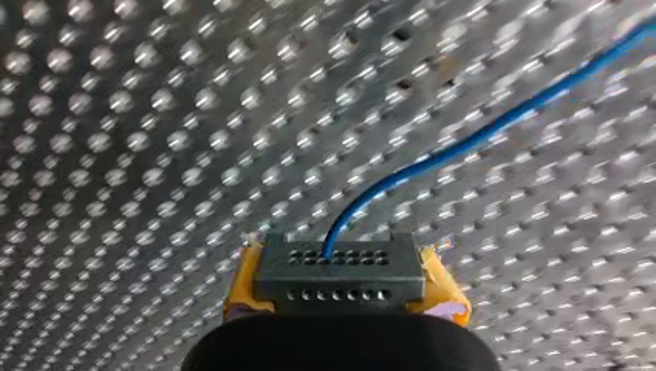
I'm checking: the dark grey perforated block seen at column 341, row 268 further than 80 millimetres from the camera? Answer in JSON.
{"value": true}
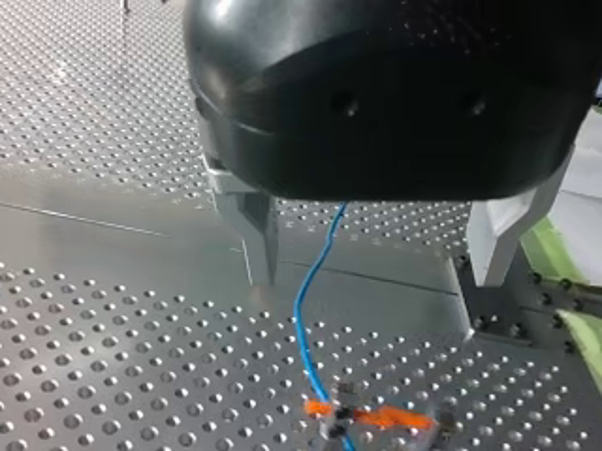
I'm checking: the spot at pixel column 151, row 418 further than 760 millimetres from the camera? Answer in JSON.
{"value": false}
